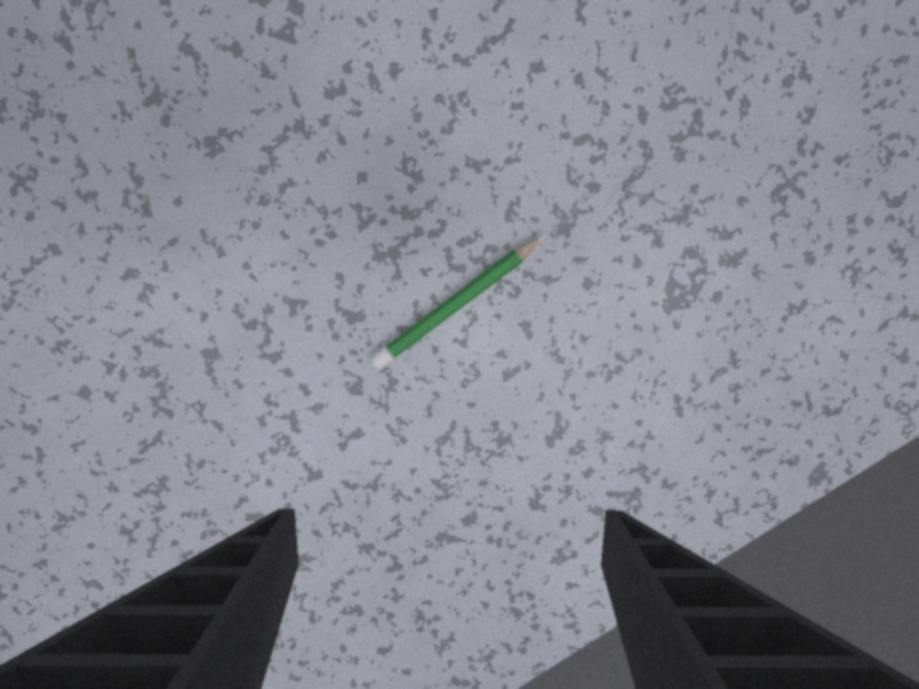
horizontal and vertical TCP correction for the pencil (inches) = 0.0 right; 1.0 up
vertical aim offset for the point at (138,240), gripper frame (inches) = 2.1 up
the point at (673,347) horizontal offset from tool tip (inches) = 4.2 right
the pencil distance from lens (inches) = 11.2
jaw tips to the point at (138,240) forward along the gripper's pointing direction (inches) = 5.6
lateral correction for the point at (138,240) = left
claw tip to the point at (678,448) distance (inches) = 7.7
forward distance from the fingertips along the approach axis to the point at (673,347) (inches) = 6.0
